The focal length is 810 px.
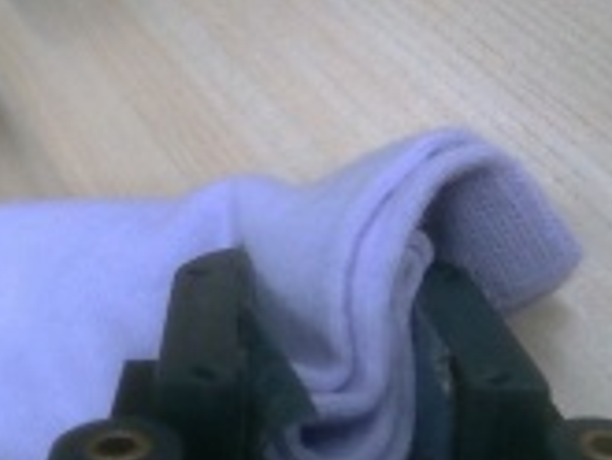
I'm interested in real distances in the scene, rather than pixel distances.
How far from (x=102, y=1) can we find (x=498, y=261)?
4.21 inches

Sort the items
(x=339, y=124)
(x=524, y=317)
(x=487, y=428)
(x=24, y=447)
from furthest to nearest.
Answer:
(x=339, y=124) > (x=524, y=317) > (x=24, y=447) > (x=487, y=428)

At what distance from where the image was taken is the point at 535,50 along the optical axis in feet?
0.443

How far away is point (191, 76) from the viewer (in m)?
0.151

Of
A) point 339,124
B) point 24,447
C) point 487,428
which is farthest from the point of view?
point 339,124

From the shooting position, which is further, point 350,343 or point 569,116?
point 569,116

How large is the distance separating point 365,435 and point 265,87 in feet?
0.270

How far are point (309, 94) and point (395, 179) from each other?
0.061 meters

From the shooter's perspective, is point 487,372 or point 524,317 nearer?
point 487,372

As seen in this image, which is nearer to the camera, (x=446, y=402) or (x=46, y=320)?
(x=446, y=402)

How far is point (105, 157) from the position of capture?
0.148 meters

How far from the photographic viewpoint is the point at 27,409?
0.092m

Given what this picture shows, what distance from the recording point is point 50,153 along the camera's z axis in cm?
15.2

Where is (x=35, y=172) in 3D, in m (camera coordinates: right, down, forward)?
(-0.052, -0.011, 0.151)

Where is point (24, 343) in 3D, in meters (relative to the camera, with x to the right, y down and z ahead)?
(-0.034, 0.014, 0.095)

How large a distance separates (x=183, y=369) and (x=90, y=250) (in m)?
0.035

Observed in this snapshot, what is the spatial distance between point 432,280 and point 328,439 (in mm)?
22

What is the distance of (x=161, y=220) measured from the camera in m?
0.099

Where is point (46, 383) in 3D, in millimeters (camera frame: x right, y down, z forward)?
(-31, 18, 93)

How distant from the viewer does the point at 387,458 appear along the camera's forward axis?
79 millimetres

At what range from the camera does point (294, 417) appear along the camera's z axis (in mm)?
72

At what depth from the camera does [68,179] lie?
148 millimetres

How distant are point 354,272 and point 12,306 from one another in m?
0.044
